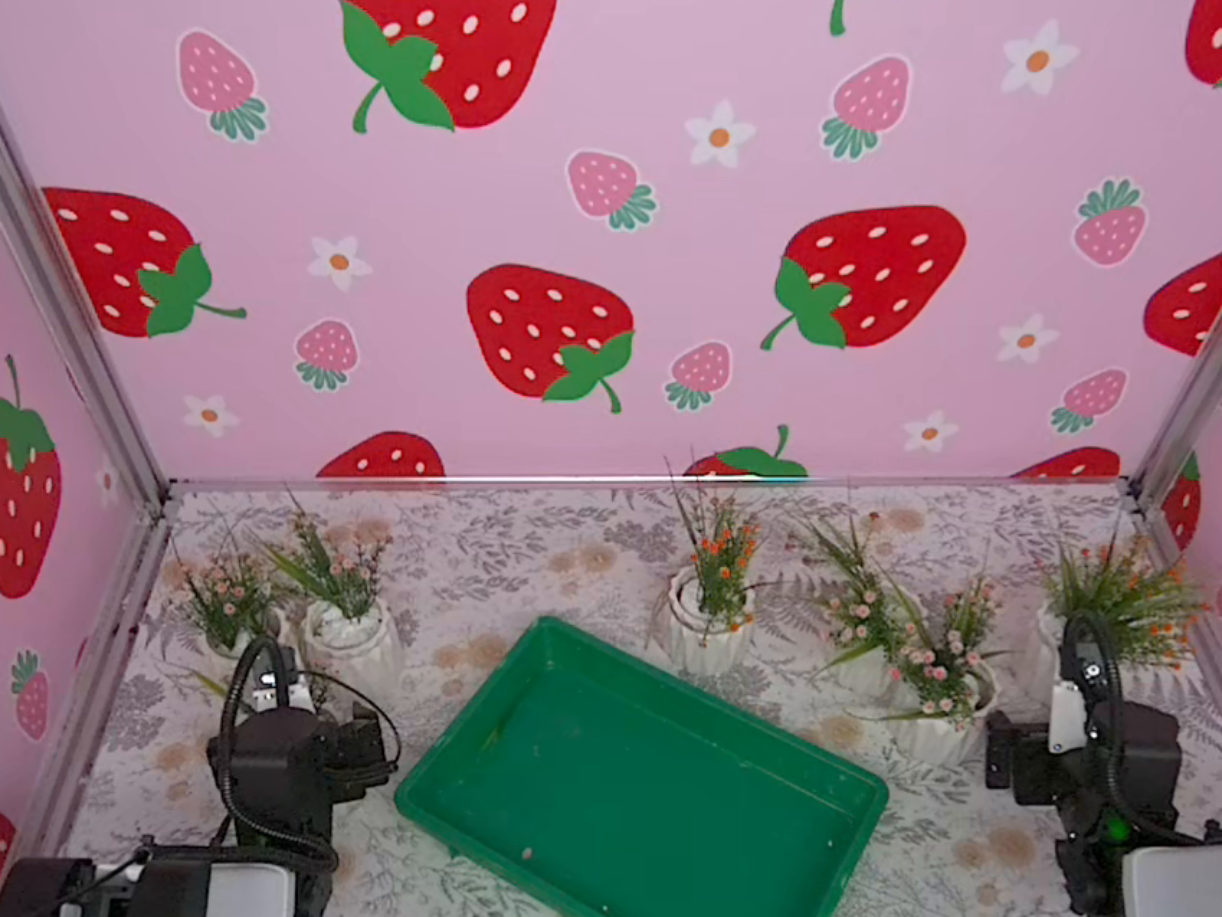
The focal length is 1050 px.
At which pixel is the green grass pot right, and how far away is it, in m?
(1132, 602), 0.962 m
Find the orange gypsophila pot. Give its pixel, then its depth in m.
(710, 605), 1.043 m
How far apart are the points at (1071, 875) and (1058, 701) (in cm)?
16.4
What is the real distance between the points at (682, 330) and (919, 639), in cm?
40.8
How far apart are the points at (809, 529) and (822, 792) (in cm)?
25.7
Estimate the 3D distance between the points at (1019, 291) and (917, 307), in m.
0.102
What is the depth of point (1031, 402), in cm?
119.2
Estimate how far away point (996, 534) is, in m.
1.195
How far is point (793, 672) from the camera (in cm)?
106.8
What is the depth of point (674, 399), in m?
1.186
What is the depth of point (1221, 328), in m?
1.099
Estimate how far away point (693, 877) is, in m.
0.873
